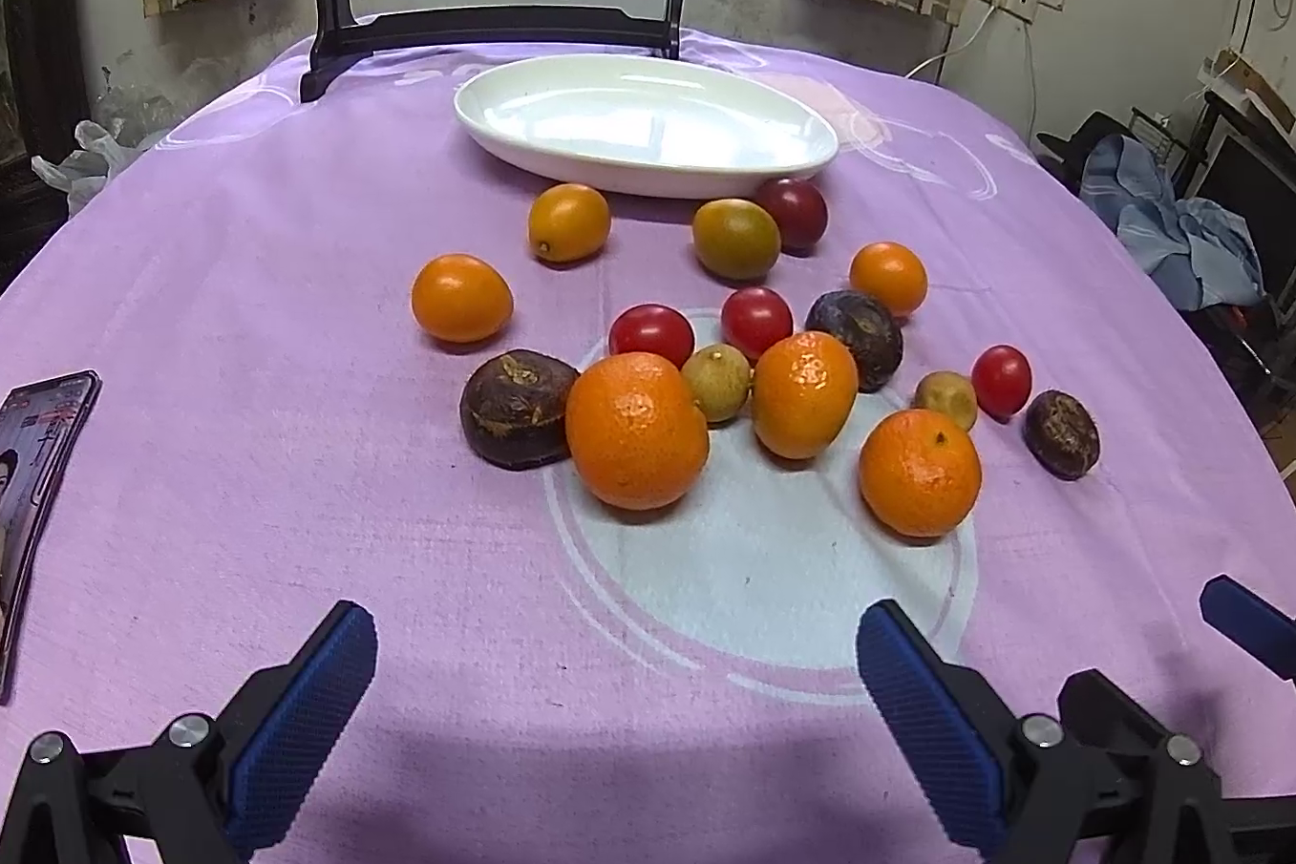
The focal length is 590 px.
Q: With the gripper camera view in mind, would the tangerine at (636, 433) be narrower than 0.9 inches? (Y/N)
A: N.
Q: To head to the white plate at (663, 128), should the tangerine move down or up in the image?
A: Up.
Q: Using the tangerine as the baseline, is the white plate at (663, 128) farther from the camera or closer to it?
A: Farther.
